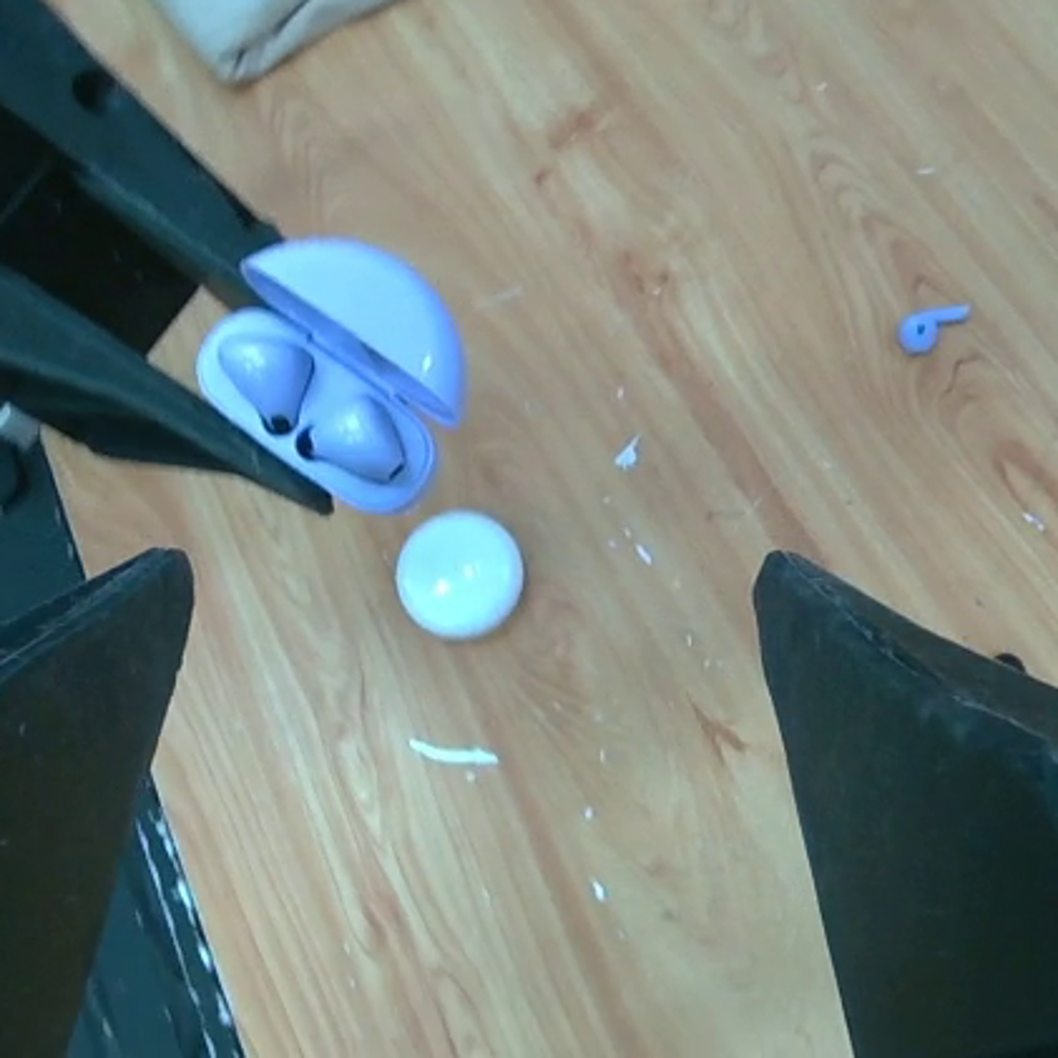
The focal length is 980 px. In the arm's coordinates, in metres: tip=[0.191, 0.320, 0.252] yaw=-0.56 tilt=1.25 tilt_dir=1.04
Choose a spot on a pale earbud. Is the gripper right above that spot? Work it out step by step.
Pale earbud: pixel (272, 373)
Where the gripper would land: (548, 736)
Offset right in the image ~ -0.036 m
Offset up in the image ~ 0.038 m
Image right, in the arm's axes = (cos(yaw), sin(yaw)) = (cos(-0.56), sin(-0.56)) = (0.847, -0.531)
Image up, in the arm's axes = (-sin(yaw), cos(yaw)) = (0.531, 0.847)
Move = offset right * image right + offset up * image up = -0.036 * (0.847, -0.531) + 0.038 * (0.531, 0.847) = (-0.010, 0.051) m
Target = tip + move = (0.191, 0.320) + (-0.010, 0.051) = (0.181, 0.371) m
Length of the move = sqrt((-0.010)**2 + 0.051**2) = 0.052 m
Lined up (within 0.02 m)? 0.052 >= 0.02, so no
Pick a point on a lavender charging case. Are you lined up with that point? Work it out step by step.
Lavender charging case: pixel (378, 330)
Where the gripper would land: (548, 736)
Offset right in the image ~ -0.016 m
Offset up in the image ~ 0.042 m
Image right, in the arm's axes = (cos(yaw), sin(yaw)) = (cos(-0.56), sin(-0.56)) = (0.847, -0.531)
Image up, in the arm's axes = (-sin(yaw), cos(yaw)) = (0.531, 0.847)
Move = offset right * image right + offset up * image up = -0.016 * (0.847, -0.531) + 0.042 * (0.531, 0.847) = (0.009, 0.044) m
Target = tip + move = (0.191, 0.320) + (0.009, 0.044) = (0.200, 0.364) m
Length of the move = sqrt(0.009**2 + 0.044**2) = 0.045 m
Lined up (within 0.02 m)? 0.045 >= 0.02, so no
